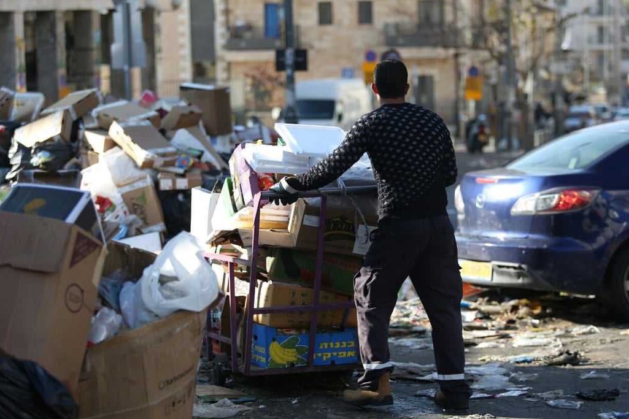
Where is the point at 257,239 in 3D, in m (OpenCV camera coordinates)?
(-0.30, 0.16, 5.89)

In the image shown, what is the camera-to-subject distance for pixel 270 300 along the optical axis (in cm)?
601

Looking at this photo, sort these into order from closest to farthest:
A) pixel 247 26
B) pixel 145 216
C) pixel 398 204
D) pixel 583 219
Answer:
pixel 398 204 → pixel 583 219 → pixel 145 216 → pixel 247 26

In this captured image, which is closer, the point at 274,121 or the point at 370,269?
the point at 370,269

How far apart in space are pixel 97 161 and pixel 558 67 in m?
44.8

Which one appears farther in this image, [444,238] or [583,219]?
[583,219]

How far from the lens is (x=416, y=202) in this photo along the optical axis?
5618mm

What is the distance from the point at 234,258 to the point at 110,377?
1951 millimetres

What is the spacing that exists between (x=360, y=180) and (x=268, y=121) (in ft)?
124

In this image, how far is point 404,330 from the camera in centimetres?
846

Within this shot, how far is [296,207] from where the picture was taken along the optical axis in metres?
6.02

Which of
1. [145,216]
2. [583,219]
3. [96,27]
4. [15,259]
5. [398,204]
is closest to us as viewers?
[15,259]

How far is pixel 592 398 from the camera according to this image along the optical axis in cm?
599

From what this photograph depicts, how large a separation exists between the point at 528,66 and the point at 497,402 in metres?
44.6

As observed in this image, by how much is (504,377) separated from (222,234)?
1.91 meters

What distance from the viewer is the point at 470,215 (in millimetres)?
8791

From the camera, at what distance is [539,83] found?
238ft

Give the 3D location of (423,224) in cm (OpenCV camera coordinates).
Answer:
(55, 8, 561)

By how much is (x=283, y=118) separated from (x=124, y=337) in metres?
19.5

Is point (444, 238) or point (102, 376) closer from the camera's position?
point (102, 376)

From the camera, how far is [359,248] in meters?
6.09

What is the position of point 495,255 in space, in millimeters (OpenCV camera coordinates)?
(1364, 347, 8409)

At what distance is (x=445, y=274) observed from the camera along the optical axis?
573 centimetres
